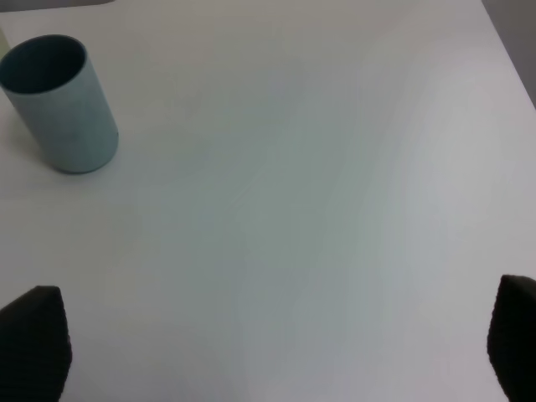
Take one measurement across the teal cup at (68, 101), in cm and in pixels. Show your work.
Actual span ≈ 6.4 cm
Opposite edges: (22, 121), (101, 88)
Span in the image = √((101 - 22)² + (121 - 88)²) = 86 px
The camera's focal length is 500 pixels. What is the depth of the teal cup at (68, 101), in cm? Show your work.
Depth = focal length × actual span / span in the image = 500 × 6.4 / 86 = 37.2 cm
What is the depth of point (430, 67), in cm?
50.6
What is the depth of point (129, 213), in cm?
41.4
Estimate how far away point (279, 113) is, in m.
0.477
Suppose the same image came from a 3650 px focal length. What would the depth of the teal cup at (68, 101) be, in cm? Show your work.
Depth = focal length × actual span / span in the image = 3650 × 6.4 / 86 = 271.6 cm
